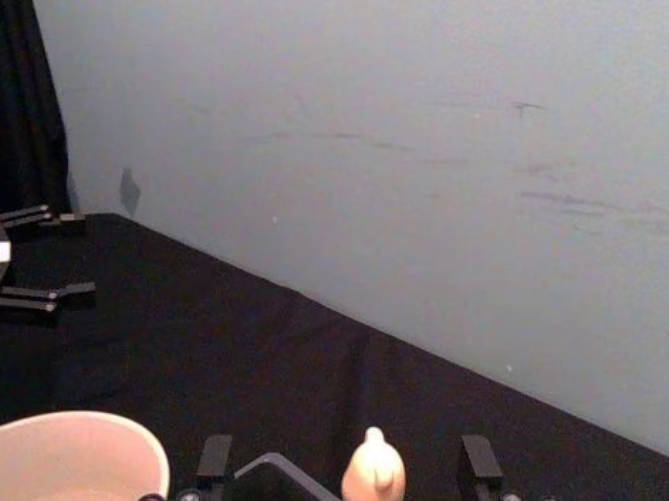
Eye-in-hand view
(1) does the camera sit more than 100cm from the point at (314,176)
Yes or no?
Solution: No.
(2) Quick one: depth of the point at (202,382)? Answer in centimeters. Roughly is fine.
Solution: Around 47cm.
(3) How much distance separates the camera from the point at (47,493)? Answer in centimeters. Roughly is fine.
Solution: Around 31cm.
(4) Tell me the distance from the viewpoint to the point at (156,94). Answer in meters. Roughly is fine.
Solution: Around 0.71m.
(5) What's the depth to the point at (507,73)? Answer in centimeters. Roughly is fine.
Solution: Around 39cm.
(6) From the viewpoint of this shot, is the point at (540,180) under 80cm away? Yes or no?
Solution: Yes.
